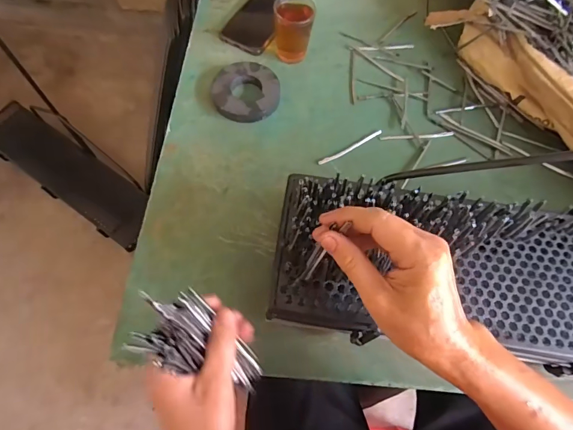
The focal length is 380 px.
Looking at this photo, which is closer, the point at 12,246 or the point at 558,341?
the point at 558,341

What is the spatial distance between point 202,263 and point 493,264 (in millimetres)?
308

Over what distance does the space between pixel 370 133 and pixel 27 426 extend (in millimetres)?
1074

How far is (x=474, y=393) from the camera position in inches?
10.20

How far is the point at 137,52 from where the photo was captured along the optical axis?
144.2 centimetres

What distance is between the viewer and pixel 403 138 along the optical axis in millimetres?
530

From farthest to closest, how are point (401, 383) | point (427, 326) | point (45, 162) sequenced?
point (45, 162), point (401, 383), point (427, 326)

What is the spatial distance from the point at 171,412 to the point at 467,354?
0.212 metres

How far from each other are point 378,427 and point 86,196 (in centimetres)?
99.9

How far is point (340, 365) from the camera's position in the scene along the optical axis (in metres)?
0.410

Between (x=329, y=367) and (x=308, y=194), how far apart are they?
18.9cm

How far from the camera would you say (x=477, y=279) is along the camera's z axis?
0.369 m

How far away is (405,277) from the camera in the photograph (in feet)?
0.819

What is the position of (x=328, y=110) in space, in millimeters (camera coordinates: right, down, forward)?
(61, -151, 541)

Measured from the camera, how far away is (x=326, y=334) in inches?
16.59

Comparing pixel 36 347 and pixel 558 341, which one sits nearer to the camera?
pixel 558 341

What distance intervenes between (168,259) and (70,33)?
137.1 centimetres

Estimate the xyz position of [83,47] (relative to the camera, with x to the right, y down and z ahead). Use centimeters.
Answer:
(-77.1, -63.9, 140.6)

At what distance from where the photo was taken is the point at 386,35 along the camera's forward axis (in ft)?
1.991

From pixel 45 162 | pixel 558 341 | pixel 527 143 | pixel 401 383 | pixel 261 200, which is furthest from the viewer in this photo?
pixel 45 162

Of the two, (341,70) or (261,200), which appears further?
(341,70)

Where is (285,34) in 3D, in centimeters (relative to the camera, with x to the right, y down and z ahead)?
(-0.2, -25.9, 53.1)

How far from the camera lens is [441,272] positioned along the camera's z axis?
9.65 inches
